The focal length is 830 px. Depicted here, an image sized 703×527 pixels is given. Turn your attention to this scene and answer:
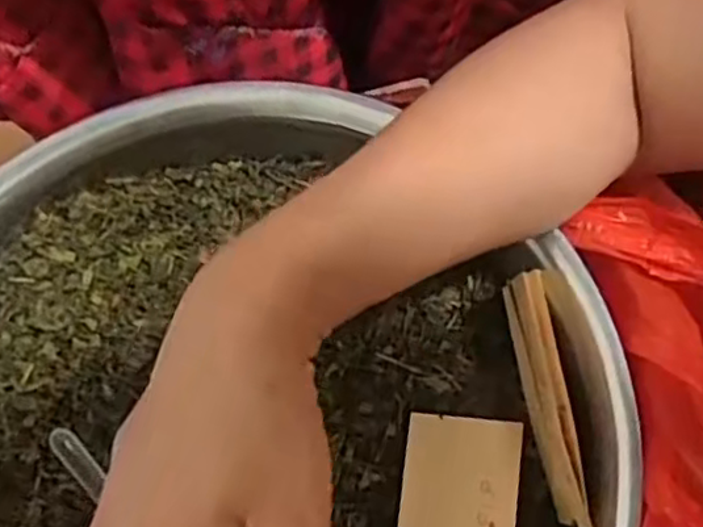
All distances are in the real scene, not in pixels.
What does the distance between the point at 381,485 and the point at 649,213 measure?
0.175 metres

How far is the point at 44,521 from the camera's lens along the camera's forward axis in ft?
1.346

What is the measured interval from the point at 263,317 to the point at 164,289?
5.52 inches

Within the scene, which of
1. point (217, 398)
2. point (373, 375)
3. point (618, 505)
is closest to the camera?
point (217, 398)

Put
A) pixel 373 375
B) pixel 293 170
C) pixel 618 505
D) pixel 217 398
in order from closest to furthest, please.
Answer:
1. pixel 217 398
2. pixel 618 505
3. pixel 373 375
4. pixel 293 170

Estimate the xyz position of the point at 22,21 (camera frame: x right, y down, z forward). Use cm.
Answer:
(-15.2, -11.4, 41.4)

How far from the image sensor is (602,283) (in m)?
0.354

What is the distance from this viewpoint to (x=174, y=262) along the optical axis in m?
0.400

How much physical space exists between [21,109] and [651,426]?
1.143ft

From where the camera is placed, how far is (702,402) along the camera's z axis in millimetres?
313

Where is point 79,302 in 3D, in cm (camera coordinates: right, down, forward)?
(-12.0, 1.8, 39.4)

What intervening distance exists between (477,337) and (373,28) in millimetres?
193

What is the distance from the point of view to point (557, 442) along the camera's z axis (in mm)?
342

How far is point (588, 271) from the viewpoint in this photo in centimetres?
35.0

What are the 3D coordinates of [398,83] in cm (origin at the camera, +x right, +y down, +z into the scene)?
(3.1, -10.9, 50.5)

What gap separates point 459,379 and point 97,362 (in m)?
0.163

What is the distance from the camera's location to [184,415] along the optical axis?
25.7 centimetres

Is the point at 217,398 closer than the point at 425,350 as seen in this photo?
Yes

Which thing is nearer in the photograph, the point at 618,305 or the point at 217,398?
the point at 217,398

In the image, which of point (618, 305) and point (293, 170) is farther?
point (293, 170)

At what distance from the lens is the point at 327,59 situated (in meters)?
0.485

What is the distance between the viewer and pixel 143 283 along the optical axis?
393 mm

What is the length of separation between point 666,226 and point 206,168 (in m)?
0.227
